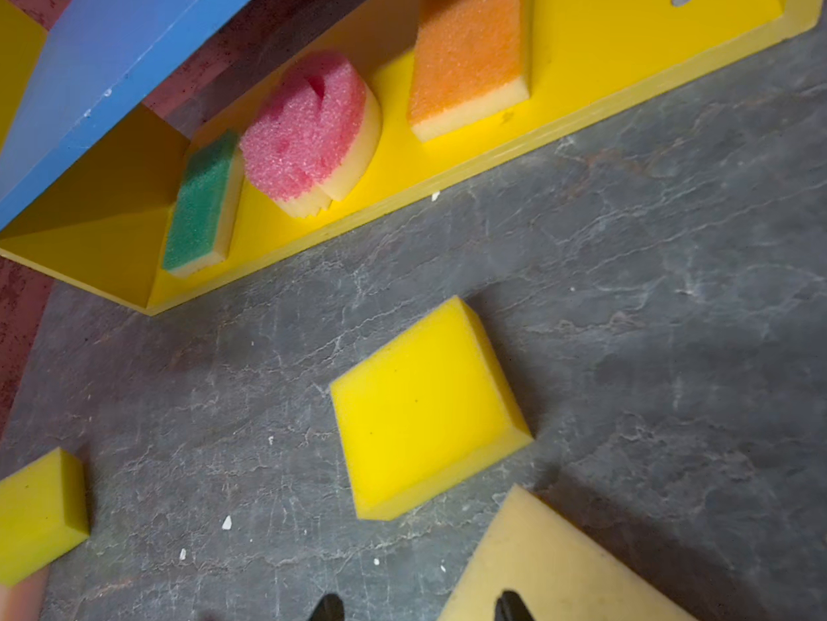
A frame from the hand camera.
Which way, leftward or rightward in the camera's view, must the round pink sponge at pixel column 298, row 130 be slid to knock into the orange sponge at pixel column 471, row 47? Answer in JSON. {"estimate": "rightward"}
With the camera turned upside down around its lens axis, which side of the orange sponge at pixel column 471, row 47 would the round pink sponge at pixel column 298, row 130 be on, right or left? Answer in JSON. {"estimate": "right"}
